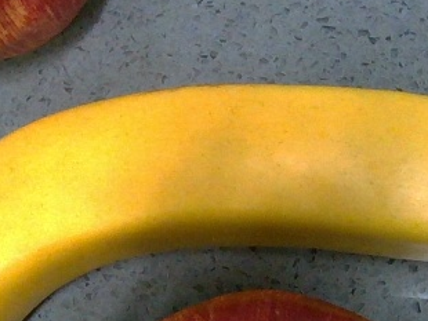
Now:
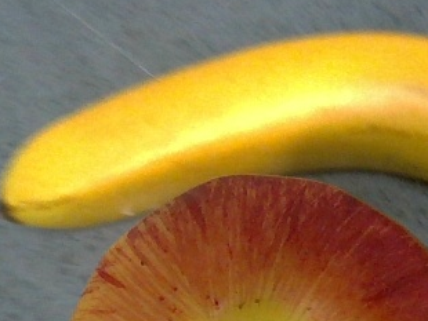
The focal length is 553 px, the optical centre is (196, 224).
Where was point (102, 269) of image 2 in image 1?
moved
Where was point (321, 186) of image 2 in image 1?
moved
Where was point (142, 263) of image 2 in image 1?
moved
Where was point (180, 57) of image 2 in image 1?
out of view
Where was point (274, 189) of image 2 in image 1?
moved
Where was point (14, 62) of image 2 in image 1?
out of view
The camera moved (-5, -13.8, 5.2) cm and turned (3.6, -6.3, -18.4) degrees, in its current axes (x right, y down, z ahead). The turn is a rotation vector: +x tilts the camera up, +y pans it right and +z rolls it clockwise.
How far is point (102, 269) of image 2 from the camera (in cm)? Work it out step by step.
Match in image 1: it moved, so can't triangulate
Depth by eye: about 7.5 cm
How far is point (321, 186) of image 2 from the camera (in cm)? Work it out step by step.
Match in image 1: it moved, so can't triangulate
Depth by eye: about 7.6 cm
